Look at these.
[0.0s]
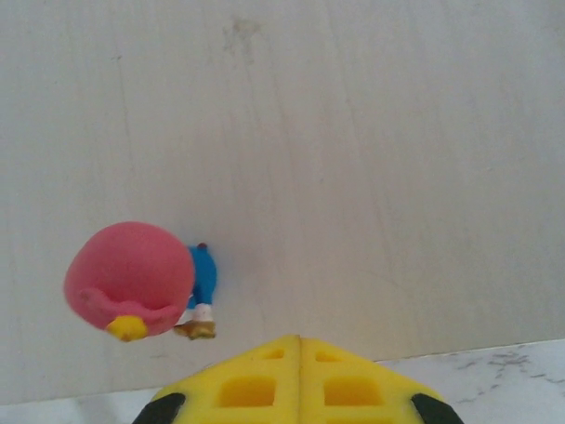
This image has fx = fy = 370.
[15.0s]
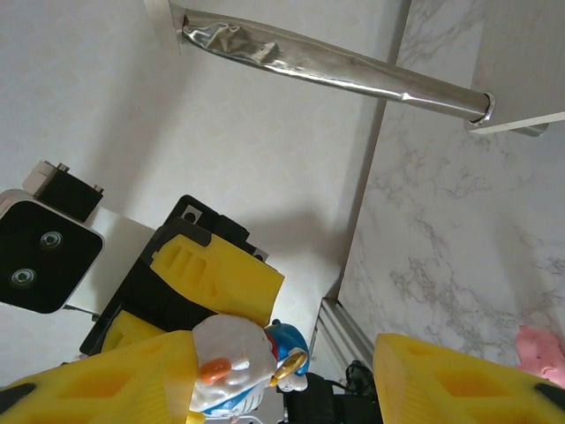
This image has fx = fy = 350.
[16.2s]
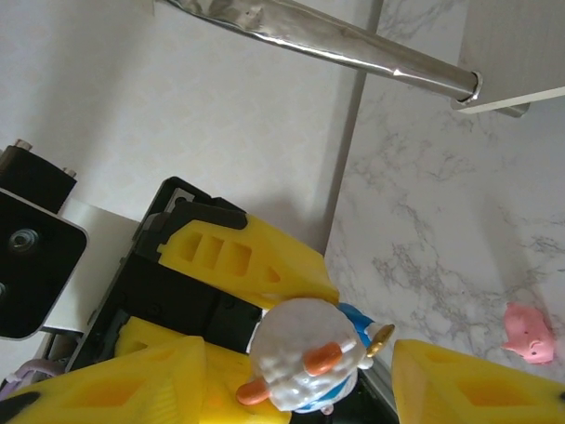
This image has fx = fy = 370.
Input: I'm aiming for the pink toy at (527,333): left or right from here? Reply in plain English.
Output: Compared with the jaws, the pink toy at (527,333) is off to the right.
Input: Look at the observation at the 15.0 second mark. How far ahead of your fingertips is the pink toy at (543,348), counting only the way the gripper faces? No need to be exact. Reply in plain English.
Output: The gripper's remaining advance to be level with the pink toy at (543,348) is 134 millimetres.
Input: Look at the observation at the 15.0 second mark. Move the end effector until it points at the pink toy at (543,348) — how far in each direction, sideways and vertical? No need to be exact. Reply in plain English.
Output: The sideways and vertical offset from the gripper's axis to the pink toy at (543,348) is 203 millimetres right and 136 millimetres down.
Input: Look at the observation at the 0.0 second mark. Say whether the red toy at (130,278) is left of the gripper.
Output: Yep.
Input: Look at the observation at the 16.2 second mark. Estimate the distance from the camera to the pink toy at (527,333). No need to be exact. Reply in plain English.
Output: From the lens, the pink toy at (527,333) is about 289 millimetres away.
